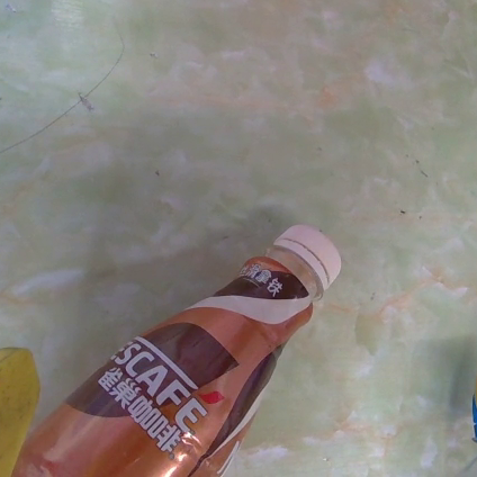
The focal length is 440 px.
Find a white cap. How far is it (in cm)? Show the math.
Pixel: (304, 241)
Edge pixels: (288, 229), (337, 274)
Span in the image = sqrt((337 - 288)^2 + (274 - 229)^2) = 67 px
True span ≈ 3.0 cm
Depth = focal length * true span / span in the image = 440 * 3.0 / 67 = 19.7 cm
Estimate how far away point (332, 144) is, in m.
0.251
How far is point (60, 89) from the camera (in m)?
0.218
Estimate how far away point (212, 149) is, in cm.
23.1
